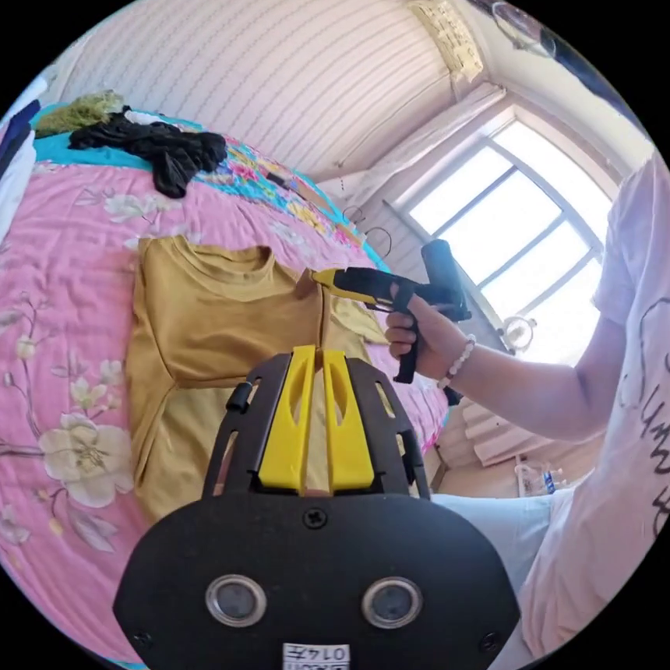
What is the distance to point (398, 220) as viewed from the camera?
7.187 ft

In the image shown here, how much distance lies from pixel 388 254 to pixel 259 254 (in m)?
2.08

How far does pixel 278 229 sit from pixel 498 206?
242.7cm

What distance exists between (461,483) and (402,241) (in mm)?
2462

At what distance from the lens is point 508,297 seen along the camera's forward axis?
1754 millimetres

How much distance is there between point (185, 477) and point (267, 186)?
1231 mm

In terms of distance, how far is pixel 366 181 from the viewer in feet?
6.81

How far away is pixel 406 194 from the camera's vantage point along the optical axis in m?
2.15

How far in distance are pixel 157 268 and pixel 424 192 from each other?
9.087 ft

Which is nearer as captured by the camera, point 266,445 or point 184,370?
point 266,445

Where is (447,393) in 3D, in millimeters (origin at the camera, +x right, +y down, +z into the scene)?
(497, 252, 869)

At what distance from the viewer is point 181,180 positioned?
431 millimetres

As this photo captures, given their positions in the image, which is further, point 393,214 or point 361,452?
point 393,214

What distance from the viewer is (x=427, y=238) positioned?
210.7 centimetres

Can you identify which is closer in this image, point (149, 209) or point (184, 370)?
point (184, 370)

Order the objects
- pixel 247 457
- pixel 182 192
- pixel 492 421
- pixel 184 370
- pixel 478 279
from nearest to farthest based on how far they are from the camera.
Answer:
pixel 247 457 < pixel 184 370 < pixel 182 192 < pixel 492 421 < pixel 478 279

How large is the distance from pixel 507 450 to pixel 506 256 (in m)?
1.81

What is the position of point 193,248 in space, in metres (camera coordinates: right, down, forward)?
(-0.292, -0.185, 0.380)

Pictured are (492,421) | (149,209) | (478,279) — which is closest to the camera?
(149,209)

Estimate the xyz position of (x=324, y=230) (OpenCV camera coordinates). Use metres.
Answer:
(-0.054, -0.581, 1.138)

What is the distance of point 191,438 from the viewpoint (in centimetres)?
19.9

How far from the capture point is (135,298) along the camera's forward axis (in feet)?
0.77

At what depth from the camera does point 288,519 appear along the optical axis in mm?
42
